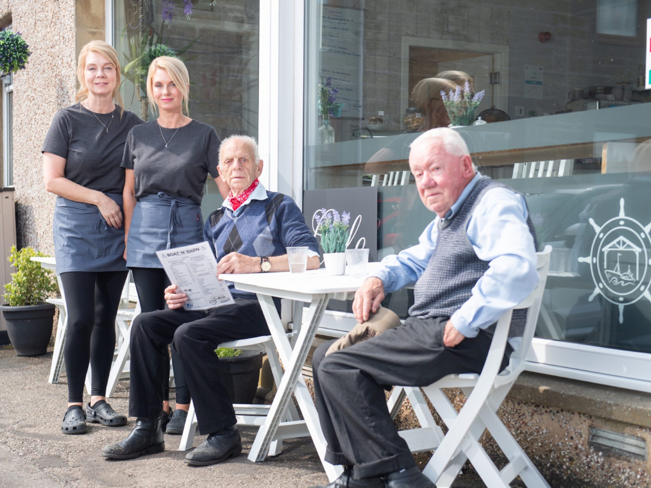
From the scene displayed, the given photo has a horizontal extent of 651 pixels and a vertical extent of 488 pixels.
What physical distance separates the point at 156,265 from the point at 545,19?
2.05 metres

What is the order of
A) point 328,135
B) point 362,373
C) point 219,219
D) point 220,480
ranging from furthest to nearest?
point 328,135 > point 219,219 > point 220,480 > point 362,373

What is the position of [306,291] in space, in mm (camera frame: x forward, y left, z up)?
(2587, 68, -169)

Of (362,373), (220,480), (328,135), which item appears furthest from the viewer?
(328,135)

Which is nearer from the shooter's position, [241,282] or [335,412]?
[335,412]

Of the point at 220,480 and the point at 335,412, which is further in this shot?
the point at 220,480

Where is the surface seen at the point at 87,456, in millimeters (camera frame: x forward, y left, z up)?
(3205, 1056, -941)

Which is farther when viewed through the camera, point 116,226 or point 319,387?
point 116,226

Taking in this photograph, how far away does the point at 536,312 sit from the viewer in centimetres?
231

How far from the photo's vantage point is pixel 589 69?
2789 millimetres

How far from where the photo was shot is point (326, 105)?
13.5ft

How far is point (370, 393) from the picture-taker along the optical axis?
2.25 metres

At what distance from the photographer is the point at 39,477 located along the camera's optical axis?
294cm

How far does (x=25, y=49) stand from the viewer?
6807mm

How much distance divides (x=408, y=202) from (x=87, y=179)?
5.35 feet

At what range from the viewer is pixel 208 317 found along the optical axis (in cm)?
310

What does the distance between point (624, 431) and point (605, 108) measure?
117 centimetres

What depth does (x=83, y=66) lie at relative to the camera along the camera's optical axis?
3709mm

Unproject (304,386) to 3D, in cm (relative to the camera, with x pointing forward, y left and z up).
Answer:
(294, 9, -58)

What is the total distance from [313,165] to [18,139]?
14.4 ft

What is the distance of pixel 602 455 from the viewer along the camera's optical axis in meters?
2.61

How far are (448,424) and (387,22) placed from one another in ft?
7.29

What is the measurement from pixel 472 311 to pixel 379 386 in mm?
394
